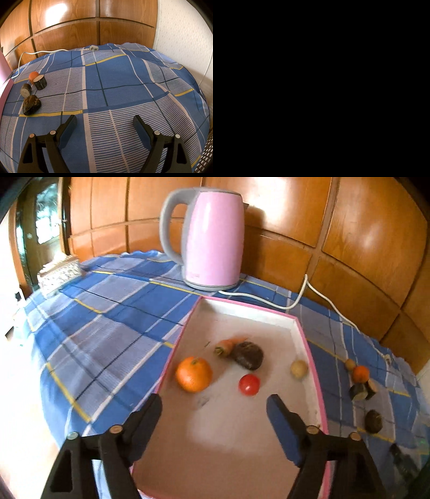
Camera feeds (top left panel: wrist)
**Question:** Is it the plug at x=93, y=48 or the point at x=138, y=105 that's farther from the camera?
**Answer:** The plug at x=93, y=48

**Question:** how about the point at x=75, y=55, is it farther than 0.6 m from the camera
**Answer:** No

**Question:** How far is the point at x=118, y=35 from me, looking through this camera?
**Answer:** 0.364 m

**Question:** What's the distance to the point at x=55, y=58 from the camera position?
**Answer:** 0.261 m

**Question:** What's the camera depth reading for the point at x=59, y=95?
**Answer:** 0.143 m

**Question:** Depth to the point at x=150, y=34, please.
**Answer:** 0.366 m

